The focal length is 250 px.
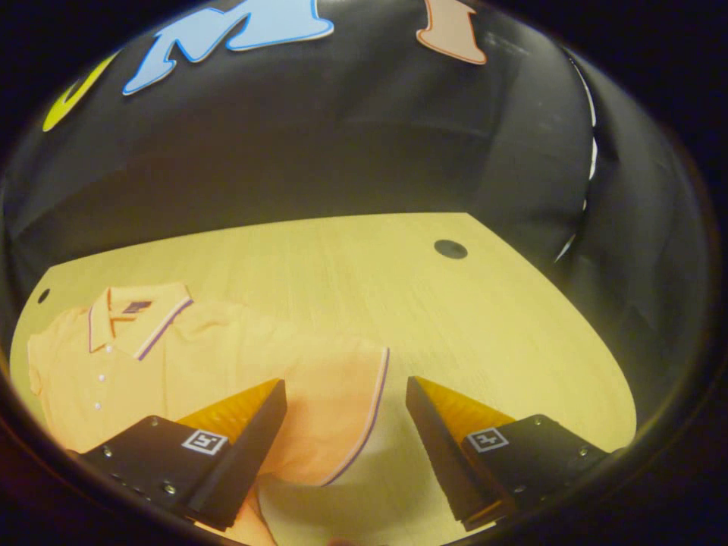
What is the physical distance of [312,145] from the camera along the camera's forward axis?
0.312m

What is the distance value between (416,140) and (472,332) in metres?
0.343

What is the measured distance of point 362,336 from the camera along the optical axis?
0.683 feet

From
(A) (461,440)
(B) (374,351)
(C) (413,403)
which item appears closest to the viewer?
(A) (461,440)

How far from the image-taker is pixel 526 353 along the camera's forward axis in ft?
0.642

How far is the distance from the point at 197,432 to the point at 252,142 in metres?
0.375

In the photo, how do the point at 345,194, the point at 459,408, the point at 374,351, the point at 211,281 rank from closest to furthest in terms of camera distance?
the point at 459,408
the point at 374,351
the point at 211,281
the point at 345,194

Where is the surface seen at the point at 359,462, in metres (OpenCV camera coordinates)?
(0.000, 0.146, 0.117)

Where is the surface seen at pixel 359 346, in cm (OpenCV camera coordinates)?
(-0.4, 7.1, 20.0)

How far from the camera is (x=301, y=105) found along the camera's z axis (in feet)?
0.841

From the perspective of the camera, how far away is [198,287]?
0.237m

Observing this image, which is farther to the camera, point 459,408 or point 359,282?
point 359,282

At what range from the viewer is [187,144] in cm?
23.7

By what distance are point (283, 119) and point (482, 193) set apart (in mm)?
411

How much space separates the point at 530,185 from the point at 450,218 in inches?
8.64

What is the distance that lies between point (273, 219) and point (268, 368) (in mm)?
297

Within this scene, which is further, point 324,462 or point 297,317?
point 297,317

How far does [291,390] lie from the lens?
6.28 inches

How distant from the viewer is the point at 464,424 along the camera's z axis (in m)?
0.085

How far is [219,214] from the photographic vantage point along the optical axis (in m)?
0.344

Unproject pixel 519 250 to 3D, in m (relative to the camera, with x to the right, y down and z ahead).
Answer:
(0.369, -0.062, 0.489)

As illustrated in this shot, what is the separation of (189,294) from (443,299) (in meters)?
0.289

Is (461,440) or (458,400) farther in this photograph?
(458,400)
